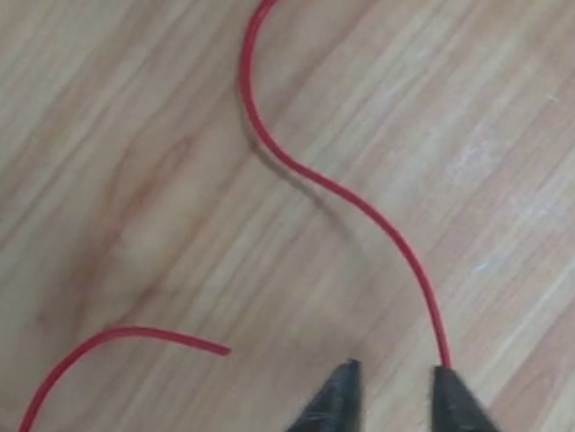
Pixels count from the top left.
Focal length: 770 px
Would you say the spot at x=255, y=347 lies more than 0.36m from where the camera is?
No.
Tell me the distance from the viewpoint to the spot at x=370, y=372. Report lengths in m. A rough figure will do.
0.17m.
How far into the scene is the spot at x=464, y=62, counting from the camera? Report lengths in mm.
168mm.
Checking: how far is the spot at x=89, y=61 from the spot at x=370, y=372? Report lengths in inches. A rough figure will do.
3in.
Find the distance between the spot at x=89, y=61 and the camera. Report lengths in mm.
161mm.
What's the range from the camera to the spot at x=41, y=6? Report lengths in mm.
159mm.
